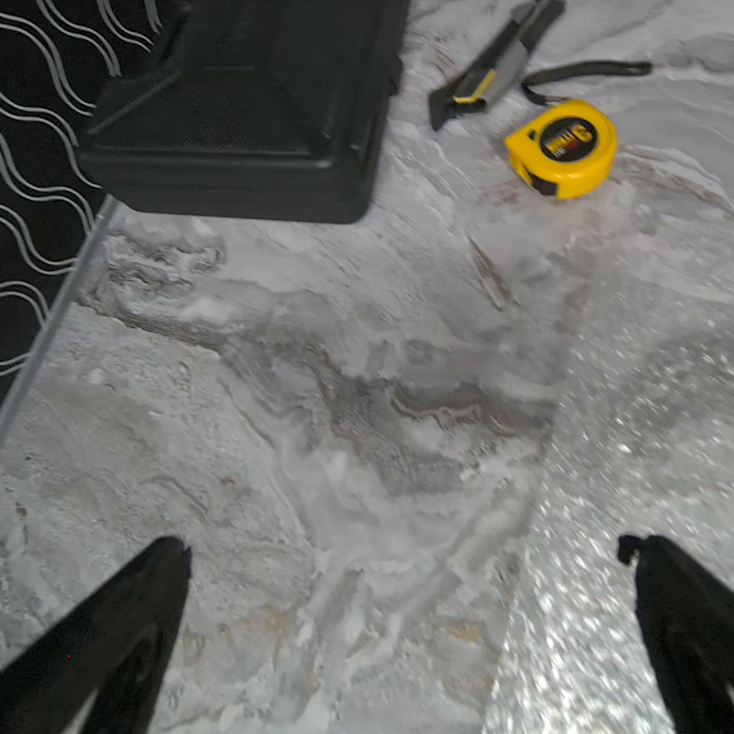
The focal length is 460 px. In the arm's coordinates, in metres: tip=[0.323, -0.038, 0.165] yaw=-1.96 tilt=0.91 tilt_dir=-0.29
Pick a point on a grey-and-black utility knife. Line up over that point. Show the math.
Grey-and-black utility knife: pixel (499, 54)
Going straight down, the gripper lands at: (454, 554)
Gap right in the picture ≈ 0.045 m
Gap up in the picture ≈ 0.307 m
Picture right, in the arm's axes = (cos(yaw), sin(yaw)) = (cos(-1.96), sin(-1.96)) = (-0.379, -0.925)
Picture up, in the arm's axes = (-sin(yaw), cos(yaw)) = (0.925, -0.379)
Move = gap right × picture right + gap up × picture up = 0.045 × (-0.379, -0.925) + 0.307 × (0.925, -0.379) = (0.267, -0.158) m
Target = tip + move = (0.323, -0.038) + (0.267, -0.158) = (0.590, -0.196) m
Distance to move = √(0.267² + (-0.158)²) = 0.310 m
Lined up before the move (within 0.02 m)? 0.310 ≥ 0.02, so no
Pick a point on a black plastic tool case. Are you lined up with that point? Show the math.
Black plastic tool case: pixel (255, 82)
Going straight down, the gripper lands at: (454, 554)
Gap right in the picture ≈ -0.117 m
Gap up in the picture ≈ 0.258 m
Picture right, in the arm's axes = (cos(yaw), sin(yaw)) = (cos(-1.96), sin(-1.96)) = (-0.379, -0.925)
Picture up, in the arm's axes = (-sin(yaw), cos(yaw)) = (0.925, -0.379)
Move = gap right × picture right + gap up × picture up = -0.117 × (-0.379, -0.925) + 0.258 × (0.925, -0.379) = (0.283, 0.010) m
Target = tip + move = (0.323, -0.038) + (0.283, 0.010) = (0.606, -0.028) m
Distance to move = √(0.283² + 0.010²) = 0.283 m
Lined up (within 0.02 m)? 0.283 ≥ 0.02, so no
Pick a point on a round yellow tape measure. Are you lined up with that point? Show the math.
Round yellow tape measure: pixel (562, 146)
Going straight down, the gripper lands at: (454, 554)
Gap right in the picture ≈ 0.076 m
Gap up in the picture ≈ 0.213 m
Picture right, in the arm's axes = (cos(yaw), sin(yaw)) = (cos(-1.96), sin(-1.96)) = (-0.379, -0.925)
Picture up, in the arm's axes = (-sin(yaw), cos(yaw)) = (0.925, -0.379)
Move = gap right × picture right + gap up × picture up = 0.076 × (-0.379, -0.925) + 0.213 × (0.925, -0.379) = (0.168, -0.151) m
Target = tip + move = (0.323, -0.038) + (0.168, -0.151) = (0.491, -0.189) m
Distance to move = √(0.168² + (-0.151)²) = 0.226 m
Lined up (within 0.02 m)? 0.226 ≥ 0.02, so no
